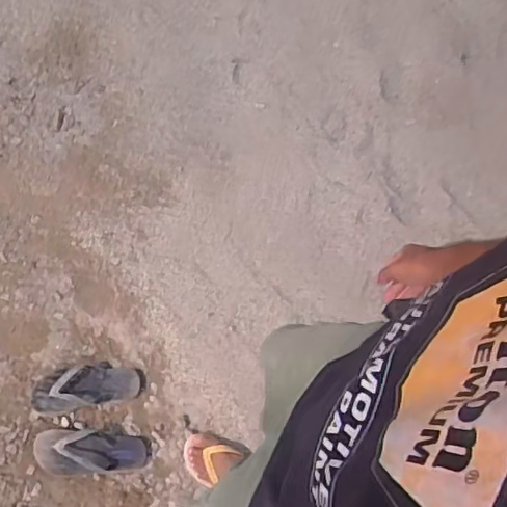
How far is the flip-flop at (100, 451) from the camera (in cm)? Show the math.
Endpoints: (33, 451), (152, 451)
Real span ≈ 28.2 cm
Apparent span = 152 − 33 = 119 px
Focal length ≈ 590 px
Distance from the camera = focal length × real span ÷ apparent span = 590 × 28.2 ÷ 119 = 139.8 cm
